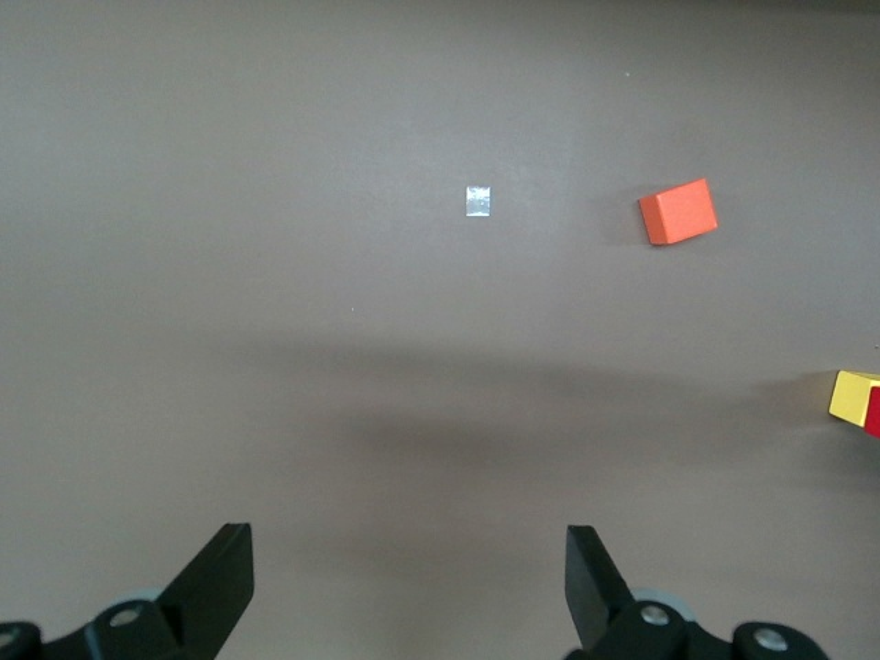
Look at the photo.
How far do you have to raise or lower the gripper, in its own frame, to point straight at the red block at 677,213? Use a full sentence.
The TCP, moving up or down in the end effector's frame to center on the red block at 677,213, needs to go 14.8 centimeters up.
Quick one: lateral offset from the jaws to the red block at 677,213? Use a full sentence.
The lateral offset of the red block at 677,213 from the gripper fingertips is 23.1 centimeters to the right.
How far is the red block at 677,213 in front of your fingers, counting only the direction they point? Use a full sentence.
In the pointing direction, the distance still to close between the jaws and the red block at 677,213 is 35.4 centimeters.
